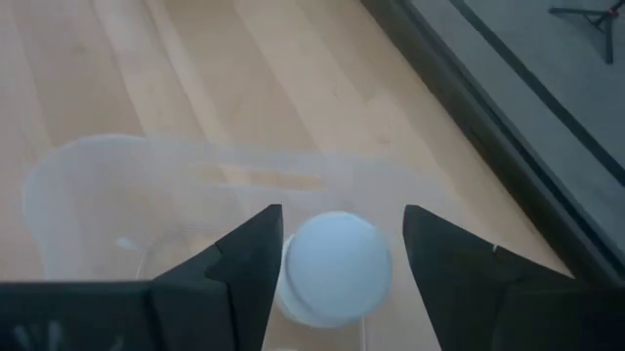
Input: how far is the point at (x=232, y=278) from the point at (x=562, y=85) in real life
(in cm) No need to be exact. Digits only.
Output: 196
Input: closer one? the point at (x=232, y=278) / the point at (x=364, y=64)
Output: point at (x=232, y=278)
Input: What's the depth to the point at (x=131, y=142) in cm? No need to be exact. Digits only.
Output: 19
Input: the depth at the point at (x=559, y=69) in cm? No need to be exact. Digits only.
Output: 155
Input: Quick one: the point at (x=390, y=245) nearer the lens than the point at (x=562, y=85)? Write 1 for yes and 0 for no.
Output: 1
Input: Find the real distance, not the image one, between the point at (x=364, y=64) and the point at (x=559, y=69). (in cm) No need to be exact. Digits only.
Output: 183
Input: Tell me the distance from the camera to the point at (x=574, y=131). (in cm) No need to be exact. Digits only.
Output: 141
